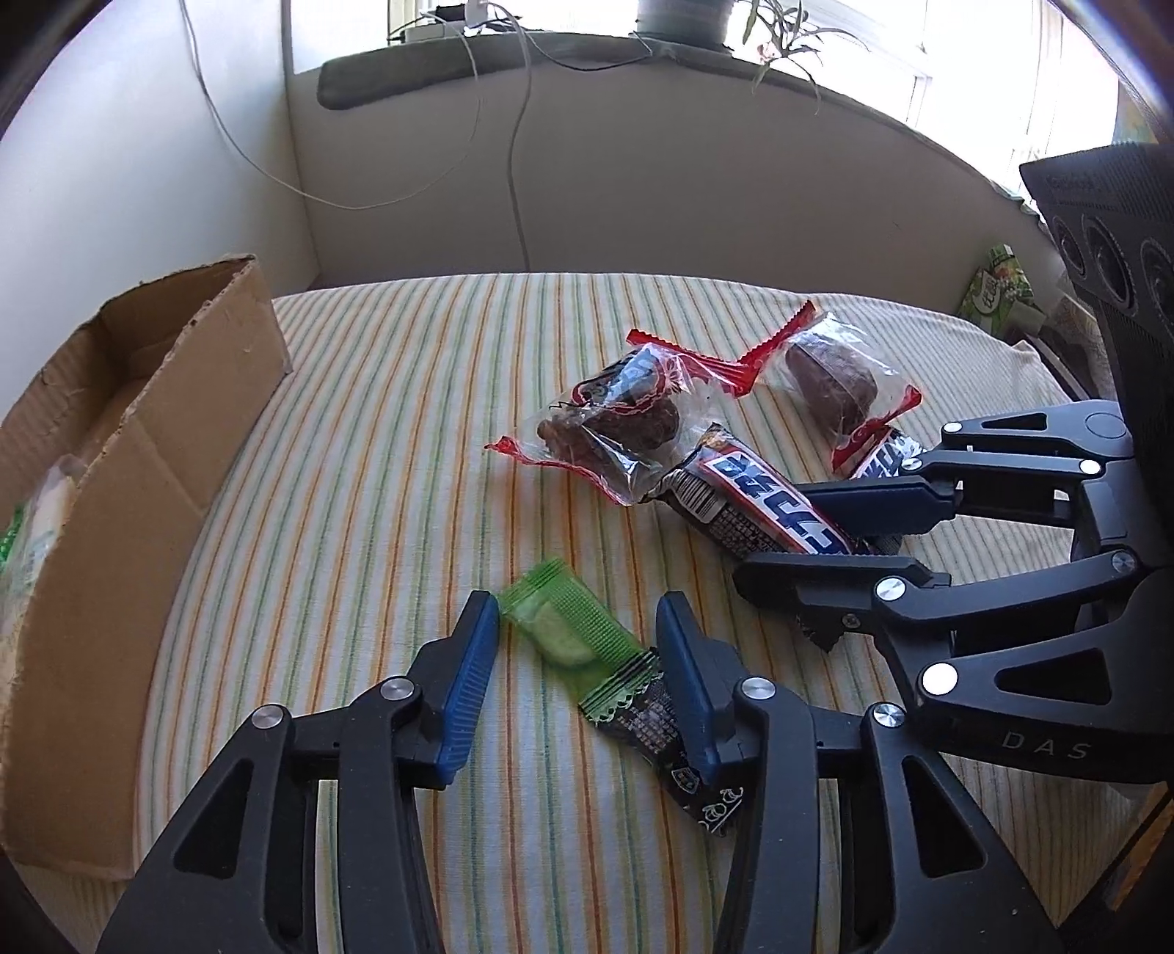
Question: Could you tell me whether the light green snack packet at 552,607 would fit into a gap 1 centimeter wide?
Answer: no

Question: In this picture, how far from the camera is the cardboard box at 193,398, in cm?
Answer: It's roughly 11.6 centimeters from the lens.

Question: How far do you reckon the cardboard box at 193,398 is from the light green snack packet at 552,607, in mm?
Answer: Roughly 145 millimeters in a straight line.

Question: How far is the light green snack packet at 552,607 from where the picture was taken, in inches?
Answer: That's 4.7 inches.

